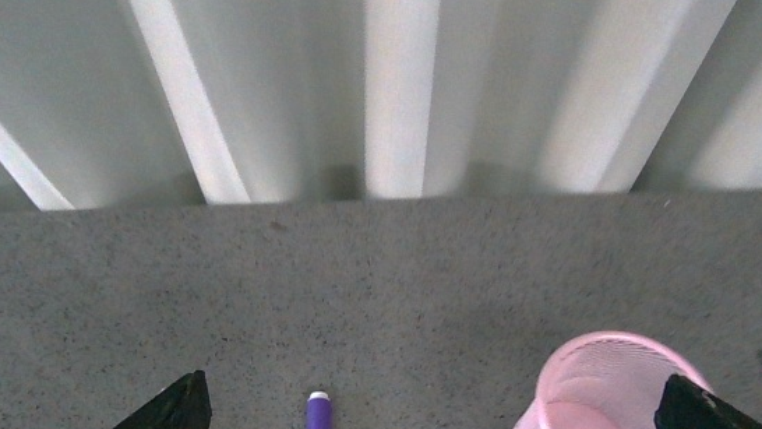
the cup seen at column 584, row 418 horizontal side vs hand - right
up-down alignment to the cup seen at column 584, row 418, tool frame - down: 17.7 centimeters
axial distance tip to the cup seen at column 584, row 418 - 17.7 centimeters
